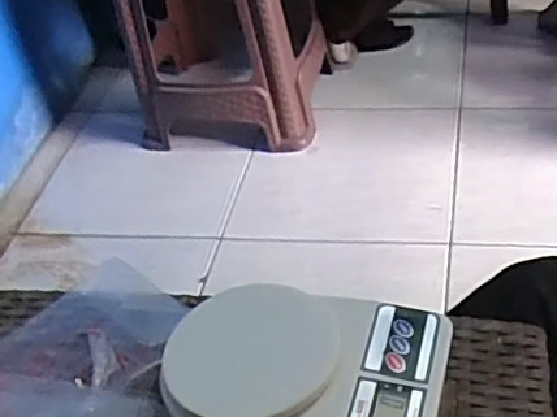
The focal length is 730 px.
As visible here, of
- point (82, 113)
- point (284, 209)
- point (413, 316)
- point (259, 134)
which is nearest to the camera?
point (413, 316)

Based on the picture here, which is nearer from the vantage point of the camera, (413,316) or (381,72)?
(413,316)

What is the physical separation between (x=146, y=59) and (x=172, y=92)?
0.235ft

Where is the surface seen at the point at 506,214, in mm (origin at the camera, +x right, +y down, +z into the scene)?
(383, 11, 1201)

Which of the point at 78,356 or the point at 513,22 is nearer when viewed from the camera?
the point at 78,356

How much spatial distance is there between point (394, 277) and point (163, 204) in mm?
446

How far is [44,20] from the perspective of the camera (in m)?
1.578

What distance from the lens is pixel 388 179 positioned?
1.311 meters

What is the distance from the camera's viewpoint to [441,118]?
1447 mm

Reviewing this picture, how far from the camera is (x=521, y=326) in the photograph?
0.489 meters

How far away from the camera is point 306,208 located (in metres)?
1.269

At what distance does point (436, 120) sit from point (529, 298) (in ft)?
3.064

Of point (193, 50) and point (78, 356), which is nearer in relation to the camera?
point (78, 356)

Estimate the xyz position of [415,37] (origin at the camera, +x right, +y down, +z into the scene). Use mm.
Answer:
(305, -368, 1647)

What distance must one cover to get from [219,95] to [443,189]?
17.58 inches

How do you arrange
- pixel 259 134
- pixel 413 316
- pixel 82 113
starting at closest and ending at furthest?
pixel 413 316
pixel 259 134
pixel 82 113

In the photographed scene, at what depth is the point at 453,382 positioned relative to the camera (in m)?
0.468

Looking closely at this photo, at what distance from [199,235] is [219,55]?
1.695ft

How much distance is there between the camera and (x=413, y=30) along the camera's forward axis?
1.668 meters

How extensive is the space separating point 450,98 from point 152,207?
2.036ft

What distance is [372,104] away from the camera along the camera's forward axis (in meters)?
1.536

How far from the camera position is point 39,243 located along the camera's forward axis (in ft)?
4.399

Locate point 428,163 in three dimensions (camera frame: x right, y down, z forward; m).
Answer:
(0.276, -0.080, 1.334)
